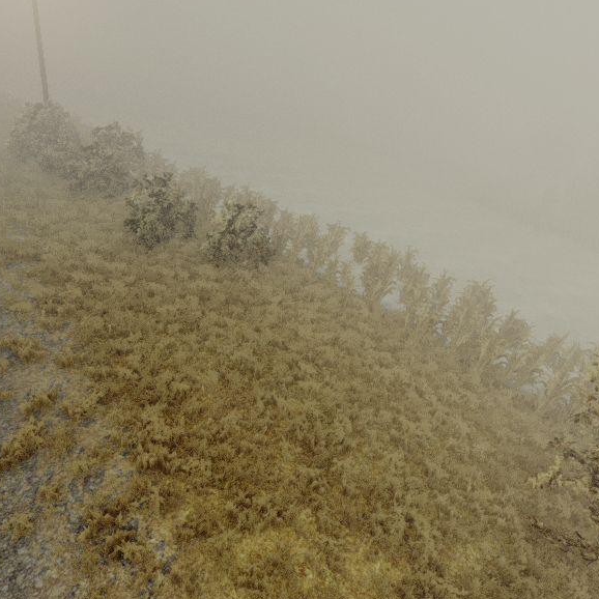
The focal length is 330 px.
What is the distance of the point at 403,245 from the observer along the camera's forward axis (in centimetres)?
2235

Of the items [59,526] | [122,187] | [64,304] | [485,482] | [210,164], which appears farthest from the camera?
[210,164]

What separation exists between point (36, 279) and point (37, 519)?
7768mm

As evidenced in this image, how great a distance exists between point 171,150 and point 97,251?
83.7 feet

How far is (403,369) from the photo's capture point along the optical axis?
9614 millimetres

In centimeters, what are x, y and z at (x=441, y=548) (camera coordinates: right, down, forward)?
(267, 464, 632)

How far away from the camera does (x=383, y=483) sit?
7.23m

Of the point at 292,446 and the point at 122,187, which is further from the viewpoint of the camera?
the point at 122,187

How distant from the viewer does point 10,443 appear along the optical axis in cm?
609

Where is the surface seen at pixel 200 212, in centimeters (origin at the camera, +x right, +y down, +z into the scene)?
(-524, -464, 1759)

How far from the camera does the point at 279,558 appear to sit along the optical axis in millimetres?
5643

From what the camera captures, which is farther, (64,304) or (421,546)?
(64,304)

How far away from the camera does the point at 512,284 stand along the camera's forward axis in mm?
19802

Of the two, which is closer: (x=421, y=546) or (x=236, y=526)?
(x=236, y=526)

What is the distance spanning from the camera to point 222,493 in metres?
6.49

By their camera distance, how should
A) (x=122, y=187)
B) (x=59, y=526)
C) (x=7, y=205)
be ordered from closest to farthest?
(x=59, y=526) < (x=7, y=205) < (x=122, y=187)

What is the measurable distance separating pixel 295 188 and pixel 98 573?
29.4 meters

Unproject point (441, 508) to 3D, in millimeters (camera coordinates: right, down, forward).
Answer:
(2976, 4330, 7006)
